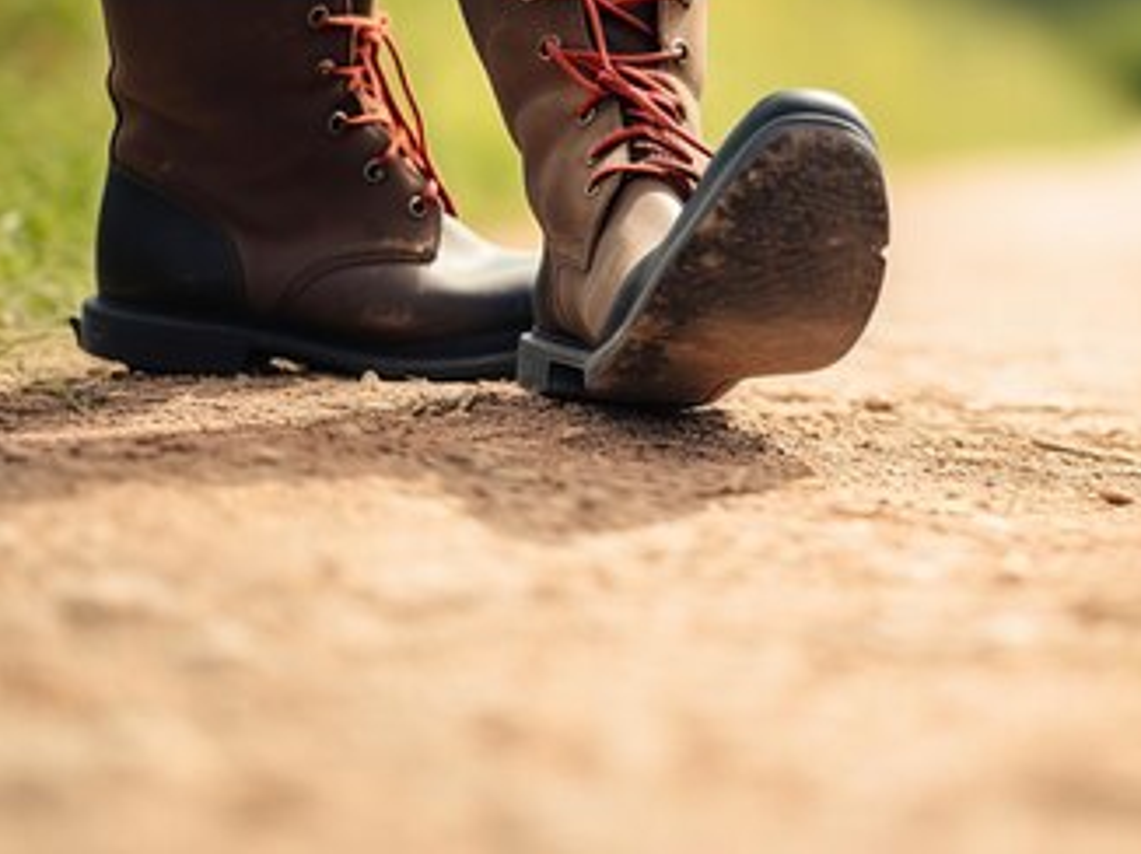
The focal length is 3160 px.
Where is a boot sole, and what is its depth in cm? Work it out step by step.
Position in the image: (271, 348)
Endpoints: (71, 327), (516, 365)
Span in pixels = sqrt((516 - 71)^2 + (365 - 327)^2) = 447 px
Actual span ≈ 27.7 cm
Distance from the camera = focal length * actual span / span in pixels = 3160 * 27.7 / 447 = 195.8 cm
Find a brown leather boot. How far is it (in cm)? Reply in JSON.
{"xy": [649, 176], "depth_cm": 183.6}
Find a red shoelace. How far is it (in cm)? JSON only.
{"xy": [631, 85], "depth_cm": 185.4}
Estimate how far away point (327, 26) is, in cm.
195.0
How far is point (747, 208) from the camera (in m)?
1.687
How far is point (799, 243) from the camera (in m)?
1.701
